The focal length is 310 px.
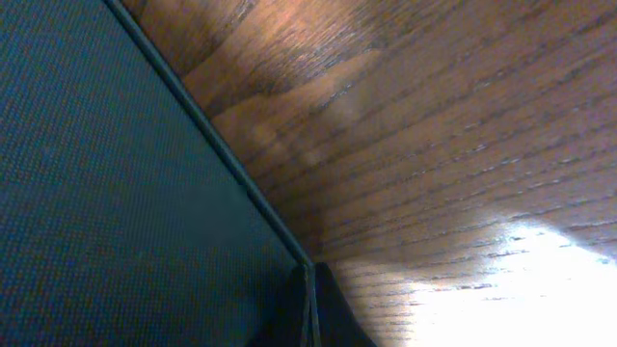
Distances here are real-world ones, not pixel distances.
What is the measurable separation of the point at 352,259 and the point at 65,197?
0.074 m

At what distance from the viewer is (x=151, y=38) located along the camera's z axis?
9.5 cm

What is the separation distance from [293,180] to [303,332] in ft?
0.136

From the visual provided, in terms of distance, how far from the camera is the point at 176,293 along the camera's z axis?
76mm

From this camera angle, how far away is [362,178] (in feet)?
0.251

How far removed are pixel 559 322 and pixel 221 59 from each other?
3.96 inches

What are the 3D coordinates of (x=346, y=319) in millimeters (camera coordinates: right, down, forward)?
(8, 29, 61)

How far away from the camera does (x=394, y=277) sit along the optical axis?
3.43 inches

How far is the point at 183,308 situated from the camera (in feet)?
0.248

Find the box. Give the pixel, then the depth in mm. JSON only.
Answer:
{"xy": [116, 193], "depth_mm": 74}

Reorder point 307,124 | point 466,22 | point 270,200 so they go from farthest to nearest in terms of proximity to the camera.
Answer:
point 270,200, point 307,124, point 466,22

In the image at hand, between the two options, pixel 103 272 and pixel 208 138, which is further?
pixel 208 138

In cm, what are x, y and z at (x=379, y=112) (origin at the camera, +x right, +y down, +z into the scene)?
(1.6, -1.3, 6.6)

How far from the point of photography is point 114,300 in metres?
0.066

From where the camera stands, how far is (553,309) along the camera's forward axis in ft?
0.215

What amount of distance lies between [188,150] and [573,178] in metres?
0.089

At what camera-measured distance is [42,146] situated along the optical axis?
0.067m

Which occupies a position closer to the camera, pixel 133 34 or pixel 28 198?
pixel 28 198
